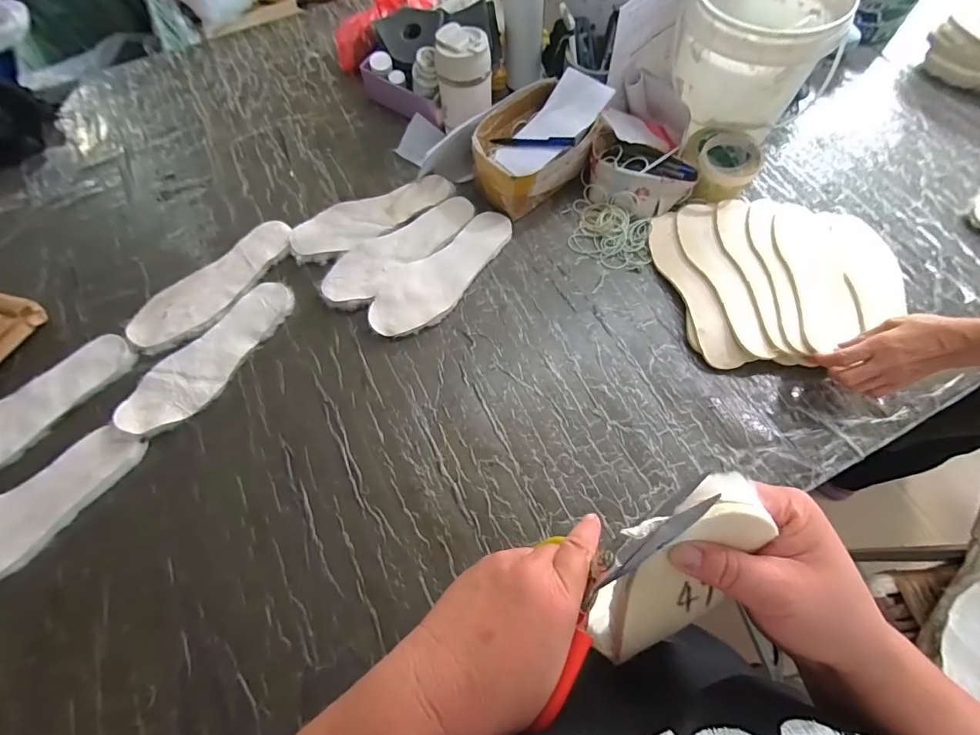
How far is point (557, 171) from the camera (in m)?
0.66
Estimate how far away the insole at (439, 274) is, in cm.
64.1
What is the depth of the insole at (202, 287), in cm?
64.0
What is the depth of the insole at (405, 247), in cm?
66.3
